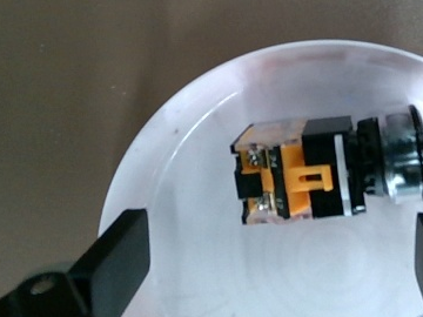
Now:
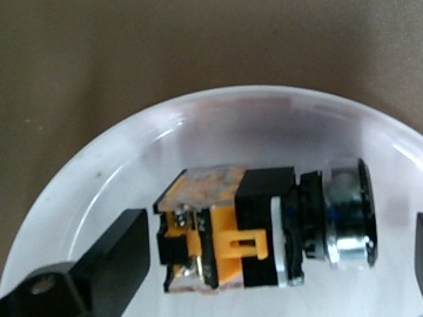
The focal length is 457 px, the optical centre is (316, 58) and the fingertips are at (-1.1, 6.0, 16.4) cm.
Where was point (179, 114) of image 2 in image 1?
[243, 72]
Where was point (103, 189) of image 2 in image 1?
[181, 145]
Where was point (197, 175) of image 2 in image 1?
[264, 127]
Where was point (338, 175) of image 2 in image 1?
[393, 117]
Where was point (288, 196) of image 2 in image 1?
[349, 134]
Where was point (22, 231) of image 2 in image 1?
[115, 183]
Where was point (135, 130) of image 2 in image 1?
[205, 90]
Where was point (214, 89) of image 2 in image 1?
[274, 46]
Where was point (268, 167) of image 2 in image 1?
[327, 117]
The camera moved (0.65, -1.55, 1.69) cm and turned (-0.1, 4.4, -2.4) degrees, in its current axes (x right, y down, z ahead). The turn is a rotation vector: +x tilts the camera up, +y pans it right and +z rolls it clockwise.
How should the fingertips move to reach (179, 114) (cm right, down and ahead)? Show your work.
In image 1: (243, 72)
Lens distortion: small
Without the rotation = (243, 72) rotated by (0.1, -4.4, 2.4) degrees = (206, 68)
Shift in y = 68 − 114 = -46 px
Pixels from centre = 68 − 58 = 10 px
Depth = (focal length × move down − pixels from centre × move ahead) ÷ shift = (457 × (-1.55) − 10 × 1.69) ÷ (-46) = (-708.35 − 16.9) ÷ (-46) = -725.25 ÷ (-46) = 15.8 cm
Right of the camera = (x − centre x) × depth ÷ focal length = (179 − 316) × 15.8 ÷ 457 = -4.7 cm
Down from the camera = (y − centre y) × depth ÷ focal length = (114 − 58) × 15.8 ÷ 457 = 1.9 cm
Offset = (right, down, depth) − fingertips = (-4.7, 1.9, 15.8) − (-1.1, 6.0, 16.4) = (-3.6, -4.1, -0.6) cm
Between the fingers? no
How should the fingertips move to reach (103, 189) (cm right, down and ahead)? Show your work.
In image 1: (181, 145)
Lens distortion: small
Without the rotation = (181, 145) rotated by (0.1, -4.4, 2.4) degrees = (138, 140)
Shift in y = 140 − 189 = -49 px
Pixels from centre = 140 − 58 = 82 px
Depth = (focal length × move down − pixels from centre × move ahead) ÷ shift = (457 × (-1.55) − 82 × 1.69) ÷ (-49) = (-708.35 − 138.58) ÷ (-49) = -846.93 ÷ (-49) = 17.3 cm
Right of the camera = (x − centre x) × depth ÷ focal length = (103 − 316) × 17.3 ÷ 457 = -8.1 cm
Down from the camera = (y − centre y) × depth ÷ focal length = (189 − 58) × 17.3 ÷ 457 = 5.0 cm
Offset = (right, down, depth) − fingertips = (-8.1, 5.0, 17.3) − (-1.1, 6.0, 16.4) = (-7.0, -1.0, 0.9) cm
Between the fingers? no
